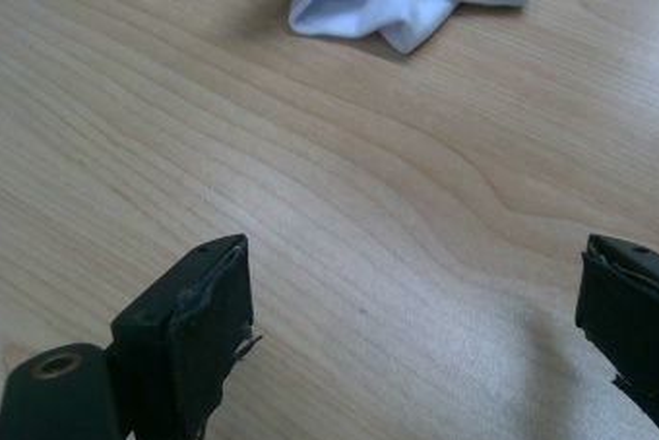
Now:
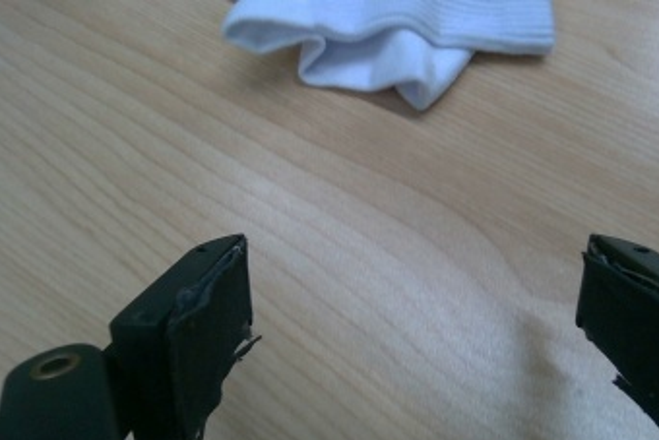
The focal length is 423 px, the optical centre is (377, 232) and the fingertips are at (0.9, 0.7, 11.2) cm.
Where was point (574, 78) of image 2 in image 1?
[551, 27]
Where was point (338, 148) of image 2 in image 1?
[325, 87]
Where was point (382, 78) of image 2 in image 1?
[369, 23]
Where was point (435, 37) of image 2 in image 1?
out of view
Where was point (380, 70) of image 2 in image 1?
[367, 16]
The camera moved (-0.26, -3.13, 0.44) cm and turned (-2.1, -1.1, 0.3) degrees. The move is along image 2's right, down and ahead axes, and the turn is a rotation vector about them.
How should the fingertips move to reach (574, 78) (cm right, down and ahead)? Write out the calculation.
Match in image 1: (551, 27)
Lens distortion: small
With the camera's turn undone = (551, 27) rotated by (2.1, 1.1, -0.3) degrees = (563, 5)
Disparity in y = 5 − 78 = -73 px
Pixels from centre = 5 − 232 = -227 px
Depth = (focal length × move down − pixels from centre × move ahead) ÷ disparity = (423 × (-3.13) − (-227) × 0.44) ÷ (-73) = (-1323.99 − (-99.88)) ÷ (-73) = -1224.11 ÷ (-73) = 16.8 cm
Right of the camera = (x − centre x) × depth ÷ focal length = (574 − 377) × 16.8 ÷ 423 = 7.8 cm
Down from the camera = (y − centre y) × depth ÷ focal length = (78 − 232) × 16.8 ÷ 423 = -6.1 cm
From the fingertips = (right, down, depth) − fingertips = (7.8, -6.1, 16.8) − (0.9, 0.7, 11.2) = (6.9, -6.8, 5.6) cm
Is that point where the fingertips would close? no
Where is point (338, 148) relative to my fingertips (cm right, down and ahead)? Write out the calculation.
Match in image 1: (325, 87)
Lens distortion: small
With the camera's turn undone = (325, 87) rotated by (2.1, 1.1, -0.3) degrees = (332, 70)
Disparity in y = 70 − 148 = -78 px
Pixels from centre = 70 − 232 = -162 px
Depth = (focal length × move down − pixels from centre × move ahead) ÷ disparity = (423 × (-3.13) − (-162) × 0.44) ÷ (-78) = (-1323.99 − (-71.28)) ÷ (-78) = -1252.71 ÷ (-78) = 16.1 cm
Right of the camera = (x − centre x) × depth ÷ focal length = (338 − 377) × 16.1 ÷ 423 = -1.5 cm
Down from the camera = (y − centre y) × depth ÷ focal length = (148 − 232) × 16.1 ÷ 423 = -3.2 cm
From the fingertips = (right, down, depth) − fingertips = (-1.5, -3.2, 16.1) − (0.9, 0.7, 11.2) = (-2.4, -3.9, 4.9) cm
Is that point where the fingertips would close? no
